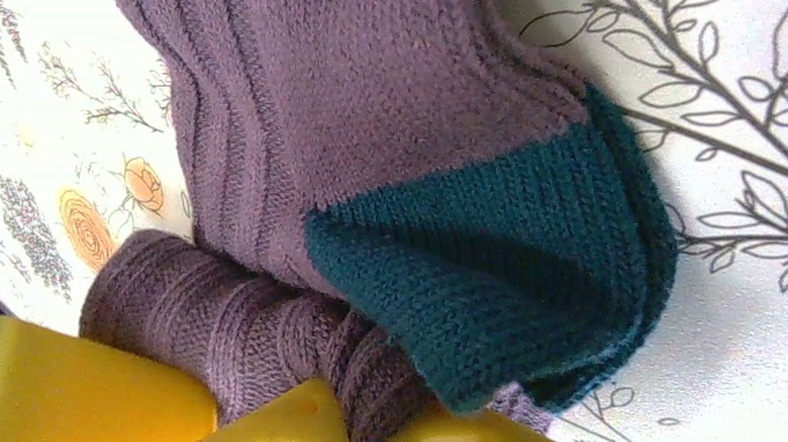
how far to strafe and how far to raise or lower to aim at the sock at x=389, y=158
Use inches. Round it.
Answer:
right: 0 inches and up: 2 inches
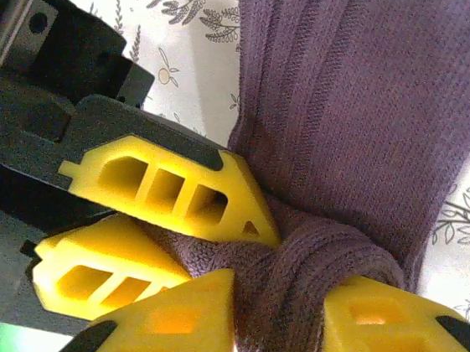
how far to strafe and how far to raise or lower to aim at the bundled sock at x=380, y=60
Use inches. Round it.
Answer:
right: 1 inch and up: 2 inches
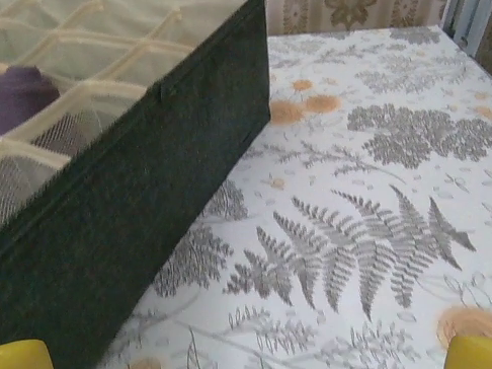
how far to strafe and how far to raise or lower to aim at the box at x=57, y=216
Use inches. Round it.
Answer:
left: 3 inches and up: 0 inches
